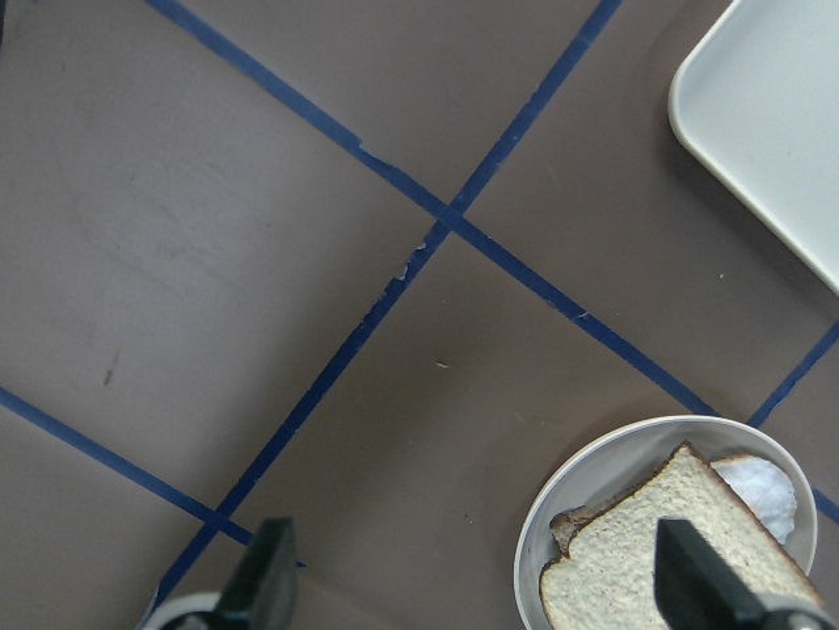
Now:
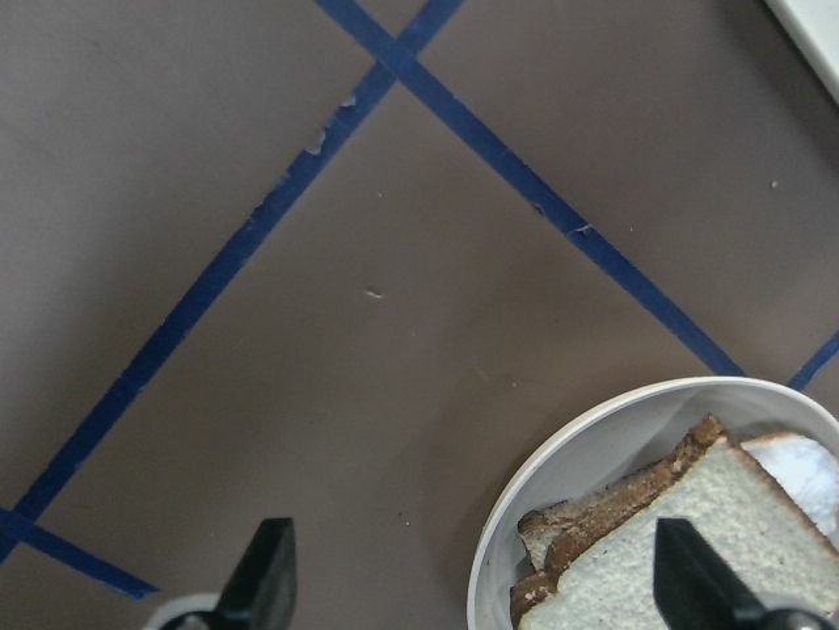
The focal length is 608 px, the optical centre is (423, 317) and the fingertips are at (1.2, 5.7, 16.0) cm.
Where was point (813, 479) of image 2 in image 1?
[769, 490]
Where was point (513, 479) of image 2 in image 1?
[543, 488]
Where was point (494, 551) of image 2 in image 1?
[533, 542]
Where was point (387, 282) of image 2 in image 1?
[450, 357]
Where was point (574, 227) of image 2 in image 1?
[577, 314]
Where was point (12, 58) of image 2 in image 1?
[221, 237]
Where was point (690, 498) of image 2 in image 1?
[666, 493]
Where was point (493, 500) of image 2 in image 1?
[530, 504]
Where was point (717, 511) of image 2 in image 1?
[688, 507]
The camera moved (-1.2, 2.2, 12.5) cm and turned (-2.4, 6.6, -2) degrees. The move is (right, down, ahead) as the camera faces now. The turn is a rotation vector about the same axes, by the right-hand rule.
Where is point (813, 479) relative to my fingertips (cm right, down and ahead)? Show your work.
Match in image 1: (769, 490)
Lens distortion: small
Without the rotation = (769, 490) rotated by (2.4, -6.6, 2) degrees = (673, 464)
Parallax in x = 673 - 813 = -140 px
Pixels from centre = 673 - 423 = 250 px
Depth = (focal length × move right - pixels from centre × move ahead) / parallax = (608 × (-1.2) - 250 × 12.5) / (-140) = (-729.6 - 3125) / (-140) = -3854.6 / (-140) = 27.5 cm
Right of the camera = (x - centre x) × depth / focal length = (813 - 423) × 27.5 / 608 = 17.6 cm
Down from the camera = (y - centre y) × depth / focal length = (479 - 317) × 27.5 / 608 = 7.3 cm
Offset = (right, down, depth) - fingertips = (17.6, 7.3, 27.5) - (1.2, 5.7, 16.0) = (16.4, 1.6, 11.5) cm
Between the fingers? no
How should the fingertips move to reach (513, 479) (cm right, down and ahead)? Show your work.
Match in image 1: (543, 488)
Lens distortion: small
Without the rotation = (543, 488) rotated by (2.4, -6.6, 2) degrees = (465, 461)
Parallax in x = 465 - 513 = -48 px
Pixels from centre = 465 - 423 = 42 px
Depth = (focal length × move right - pixels from centre × move ahead) / parallax = (608 × (-1.2) - 42 × 12.5) / (-48) = (-729.6 - 525) / (-48) = -1254.6 / (-48) = 26.1 cm
Right of the camera = (x - centre x) × depth / focal length = (513 - 423) × 26.1 / 608 = 3.9 cm
Down from the camera = (y - centre y) × depth / focal length = (479 - 317) × 26.1 / 608 = 7.0 cm
Offset = (right, down, depth) - fingertips = (3.9, 7.0, 26.1) - (1.2, 5.7, 16.0) = (2.7, 1.3, 10.1) cm
Between the fingers? no
